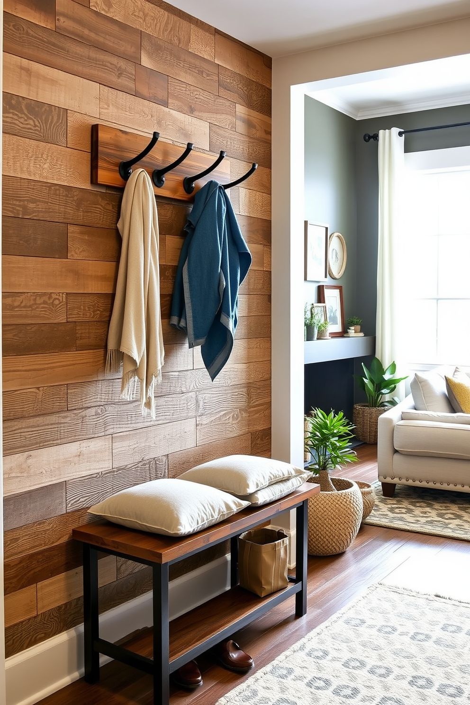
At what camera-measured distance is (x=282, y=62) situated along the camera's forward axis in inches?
127

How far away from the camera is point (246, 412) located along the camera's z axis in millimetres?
3160

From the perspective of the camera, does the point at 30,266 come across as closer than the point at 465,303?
Yes

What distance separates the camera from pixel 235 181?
9.70 ft

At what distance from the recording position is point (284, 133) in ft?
10.7

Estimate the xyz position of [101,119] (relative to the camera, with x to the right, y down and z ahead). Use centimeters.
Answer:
(-47, -81, 233)

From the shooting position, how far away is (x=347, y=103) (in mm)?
5773

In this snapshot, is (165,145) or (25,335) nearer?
(25,335)

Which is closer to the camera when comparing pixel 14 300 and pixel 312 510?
pixel 14 300

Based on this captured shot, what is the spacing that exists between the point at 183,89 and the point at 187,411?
1.32m

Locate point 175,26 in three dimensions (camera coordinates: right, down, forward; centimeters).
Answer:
(-24, -130, 266)

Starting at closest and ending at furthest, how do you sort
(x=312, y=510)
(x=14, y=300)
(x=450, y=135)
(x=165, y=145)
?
(x=14, y=300) → (x=165, y=145) → (x=312, y=510) → (x=450, y=135)

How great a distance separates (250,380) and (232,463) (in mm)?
693

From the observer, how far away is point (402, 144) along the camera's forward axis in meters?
5.85

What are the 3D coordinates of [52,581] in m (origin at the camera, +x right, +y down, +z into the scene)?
(-0.60, 0.75, 2.19)

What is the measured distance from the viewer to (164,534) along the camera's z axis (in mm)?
2086

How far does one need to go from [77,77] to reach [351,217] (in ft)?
14.0

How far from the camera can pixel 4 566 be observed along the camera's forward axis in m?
2.02

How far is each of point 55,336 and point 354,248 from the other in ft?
14.9

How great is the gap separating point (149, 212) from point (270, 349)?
1173mm

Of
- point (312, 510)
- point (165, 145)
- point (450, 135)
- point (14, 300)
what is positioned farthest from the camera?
point (450, 135)

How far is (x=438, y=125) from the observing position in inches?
226

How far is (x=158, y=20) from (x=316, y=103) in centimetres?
314
